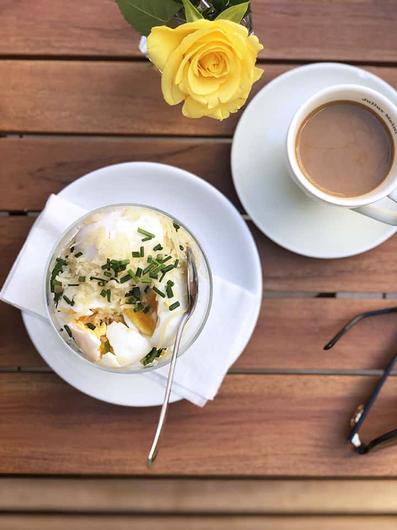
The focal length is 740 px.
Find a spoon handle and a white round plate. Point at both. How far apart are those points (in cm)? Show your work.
Spoon handle: at (167, 395), depth ≈ 48.6 cm
White round plate: at (196, 218), depth ≈ 52.8 cm
Gap in the image plane ≈ 11.9 cm
Depth gap = 52.8 - 48.6 = 4.2 cm
Total distance = √(gap in the image plane² + depth gap²) = √(11.9² + 4.2²) = 12.6 cm
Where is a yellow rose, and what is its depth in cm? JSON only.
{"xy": [205, 66], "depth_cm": 43.6}
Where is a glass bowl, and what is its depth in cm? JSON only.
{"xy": [192, 321], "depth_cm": 48.4}
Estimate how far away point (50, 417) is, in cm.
56.0
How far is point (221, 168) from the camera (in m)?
0.557
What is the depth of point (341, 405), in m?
0.567
